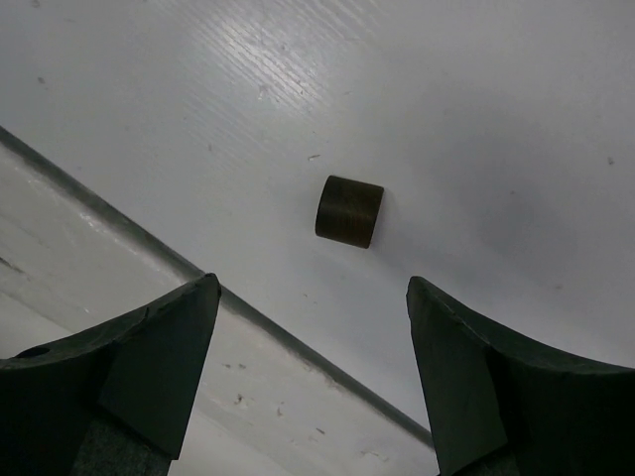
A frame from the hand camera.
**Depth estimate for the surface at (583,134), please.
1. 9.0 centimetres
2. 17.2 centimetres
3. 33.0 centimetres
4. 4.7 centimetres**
2. 17.2 centimetres

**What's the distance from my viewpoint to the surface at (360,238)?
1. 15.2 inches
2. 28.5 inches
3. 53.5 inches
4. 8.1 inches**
4. 8.1 inches

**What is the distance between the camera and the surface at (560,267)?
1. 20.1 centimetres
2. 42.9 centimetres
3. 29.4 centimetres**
1. 20.1 centimetres

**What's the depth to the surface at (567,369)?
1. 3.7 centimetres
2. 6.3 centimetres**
2. 6.3 centimetres

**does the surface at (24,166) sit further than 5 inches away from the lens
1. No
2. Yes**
2. Yes

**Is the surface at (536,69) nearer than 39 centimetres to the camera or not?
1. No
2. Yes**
2. Yes

